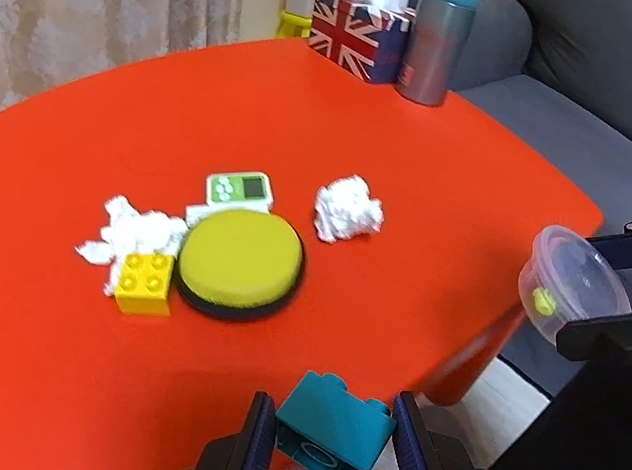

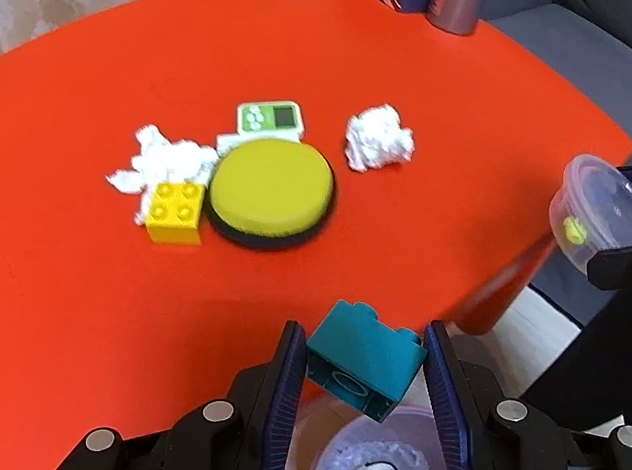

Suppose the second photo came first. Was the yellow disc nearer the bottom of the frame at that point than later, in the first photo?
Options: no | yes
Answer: no
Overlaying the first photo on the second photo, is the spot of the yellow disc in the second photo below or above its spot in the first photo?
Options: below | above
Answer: above
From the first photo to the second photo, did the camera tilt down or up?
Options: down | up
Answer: down
